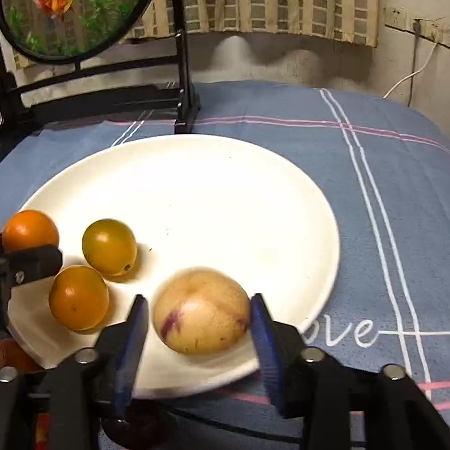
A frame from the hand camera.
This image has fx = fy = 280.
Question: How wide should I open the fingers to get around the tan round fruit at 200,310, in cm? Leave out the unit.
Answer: 3.7

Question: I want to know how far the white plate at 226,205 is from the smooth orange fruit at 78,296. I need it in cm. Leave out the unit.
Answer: 14.3

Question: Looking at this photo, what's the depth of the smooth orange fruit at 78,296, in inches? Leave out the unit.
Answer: 5.7

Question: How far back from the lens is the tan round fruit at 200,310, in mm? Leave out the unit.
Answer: 98

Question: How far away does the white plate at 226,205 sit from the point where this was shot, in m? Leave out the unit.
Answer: 0.240

